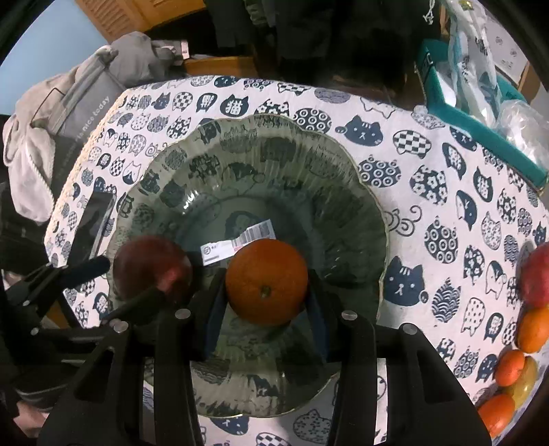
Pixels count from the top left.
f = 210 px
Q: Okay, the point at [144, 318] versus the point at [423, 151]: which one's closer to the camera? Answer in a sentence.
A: The point at [144, 318] is closer.
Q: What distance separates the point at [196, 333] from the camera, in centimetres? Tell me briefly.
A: Estimated at 7 cm.
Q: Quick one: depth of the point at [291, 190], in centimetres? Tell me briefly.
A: 19 cm, roughly.
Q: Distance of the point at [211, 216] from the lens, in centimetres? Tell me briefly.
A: 21 cm.
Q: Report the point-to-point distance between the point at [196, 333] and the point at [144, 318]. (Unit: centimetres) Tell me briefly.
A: About 7 cm apart.
